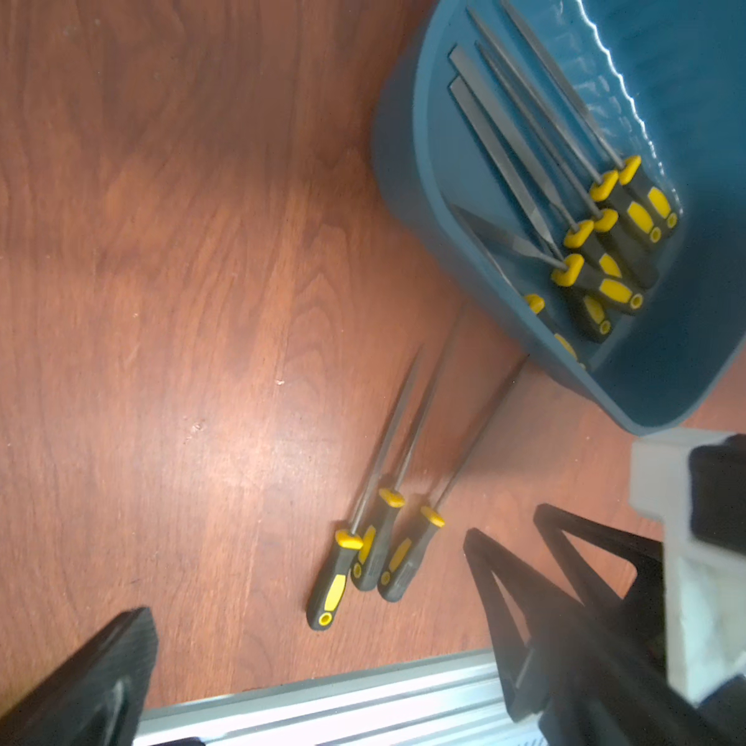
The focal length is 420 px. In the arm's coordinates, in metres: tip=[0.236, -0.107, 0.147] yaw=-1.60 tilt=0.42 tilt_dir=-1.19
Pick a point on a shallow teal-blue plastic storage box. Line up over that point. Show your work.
Shallow teal-blue plastic storage box: pixel (681, 71)
Where the gripper would land: (252, 404)
Gap right in the image ≈ 0.240 m
Gap up in the image ≈ 0.159 m
Image right, in the arm's axes = (cos(yaw), sin(yaw)) = (cos(-1.60), sin(-1.60)) = (-0.029, -1.000)
Image up, in the arm's axes = (-sin(yaw), cos(yaw)) = (1.000, -0.029)
Move = gap right · image right + gap up · image up = 0.240 · (-0.029, -1.000) + 0.159 · (1.000, -0.029) = (0.152, -0.245) m
Goal = tip + move = (0.236, -0.107) + (0.152, -0.245) = (0.388, -0.352) m
Length of the move = √(0.152² + (-0.245)²) = 0.288 m
Lined up to begin with (within 0.02 m)? 0.288 ≥ 0.02, so no
